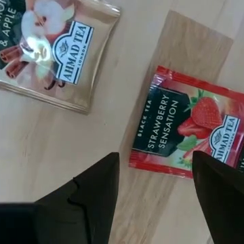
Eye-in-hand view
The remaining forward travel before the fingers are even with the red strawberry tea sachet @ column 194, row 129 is 0.037 meters.
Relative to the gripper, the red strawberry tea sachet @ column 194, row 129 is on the right.
